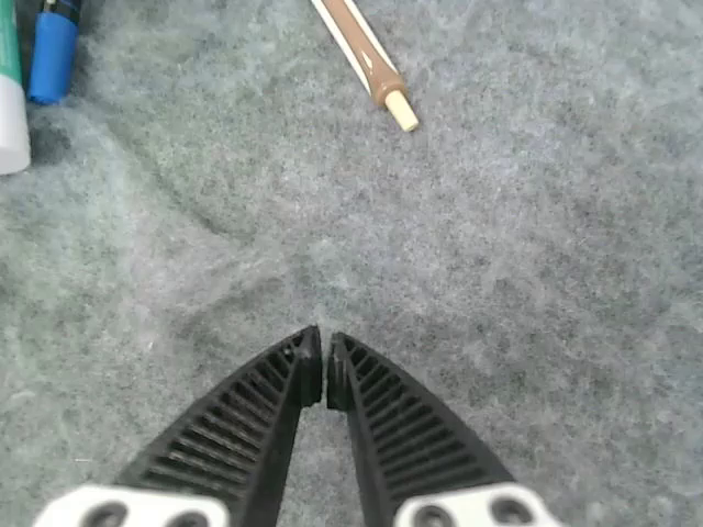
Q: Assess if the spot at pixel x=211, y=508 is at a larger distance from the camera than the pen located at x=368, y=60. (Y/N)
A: N
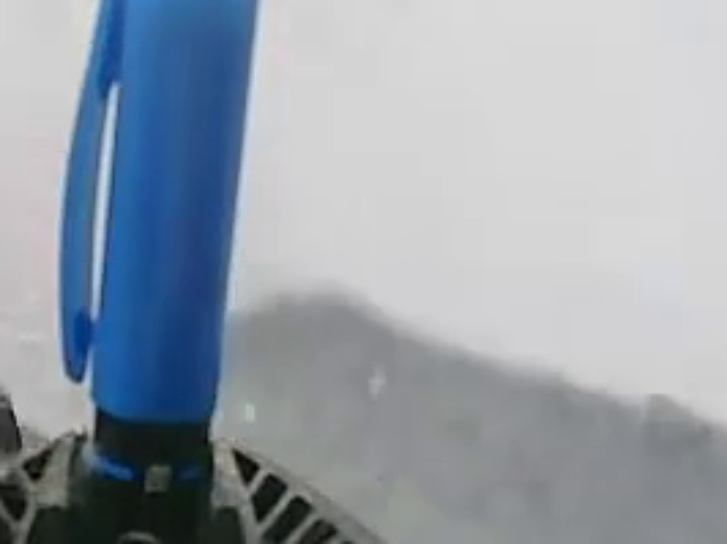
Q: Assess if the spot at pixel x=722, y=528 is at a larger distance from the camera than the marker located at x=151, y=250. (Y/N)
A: Y
